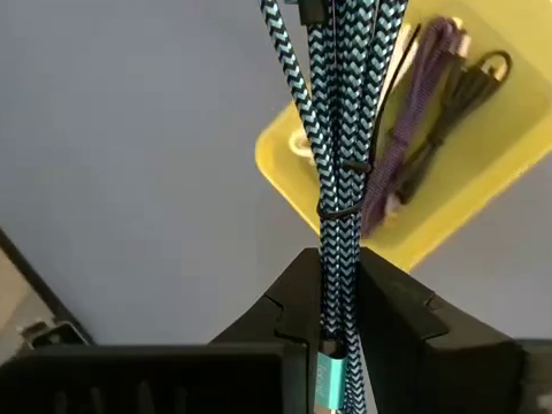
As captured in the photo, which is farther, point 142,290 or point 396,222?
point 142,290

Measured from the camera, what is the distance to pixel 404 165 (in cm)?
26.3

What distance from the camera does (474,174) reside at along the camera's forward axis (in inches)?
10.20

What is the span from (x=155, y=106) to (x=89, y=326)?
23.7 cm

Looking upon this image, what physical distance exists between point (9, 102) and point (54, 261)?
0.565 feet

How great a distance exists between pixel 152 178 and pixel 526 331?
0.334m

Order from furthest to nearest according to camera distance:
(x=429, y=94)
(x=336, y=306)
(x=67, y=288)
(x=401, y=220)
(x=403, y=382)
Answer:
(x=67, y=288)
(x=401, y=220)
(x=429, y=94)
(x=336, y=306)
(x=403, y=382)

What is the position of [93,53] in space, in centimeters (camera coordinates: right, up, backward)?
(-17.2, 14.6, -37.1)

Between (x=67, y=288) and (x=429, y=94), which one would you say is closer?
(x=429, y=94)

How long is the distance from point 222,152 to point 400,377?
28.5 cm

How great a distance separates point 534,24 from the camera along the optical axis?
8.23 inches

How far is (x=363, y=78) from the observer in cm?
7.5

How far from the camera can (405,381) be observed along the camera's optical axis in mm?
65

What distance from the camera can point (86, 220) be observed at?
15.50 inches

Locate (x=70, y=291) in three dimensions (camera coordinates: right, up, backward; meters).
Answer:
(-0.213, -0.088, -0.411)

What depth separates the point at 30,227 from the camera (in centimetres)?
42.3

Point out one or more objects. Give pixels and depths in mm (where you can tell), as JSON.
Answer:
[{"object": "teal-blue cable", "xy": [334, 137]}, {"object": "yellow bin", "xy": [518, 115], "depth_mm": 246}]

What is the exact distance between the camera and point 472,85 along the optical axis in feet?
0.793
